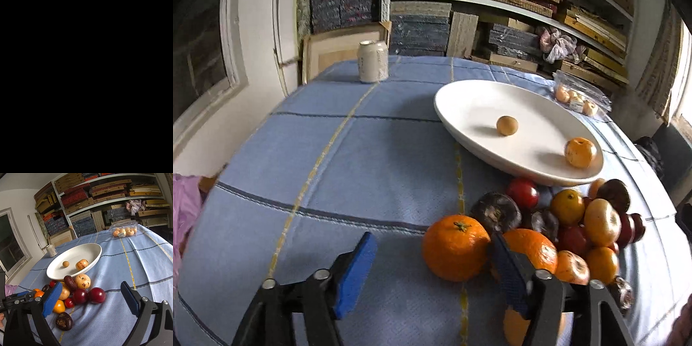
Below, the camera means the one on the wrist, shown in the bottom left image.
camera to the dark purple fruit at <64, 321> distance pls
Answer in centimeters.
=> 13.4 centimeters
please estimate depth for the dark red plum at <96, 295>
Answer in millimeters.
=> 159 millimeters
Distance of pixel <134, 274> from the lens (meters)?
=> 0.197 meters
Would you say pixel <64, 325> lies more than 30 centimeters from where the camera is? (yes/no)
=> no
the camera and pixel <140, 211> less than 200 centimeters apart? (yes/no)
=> yes
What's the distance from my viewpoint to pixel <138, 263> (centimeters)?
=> 21.9 centimeters
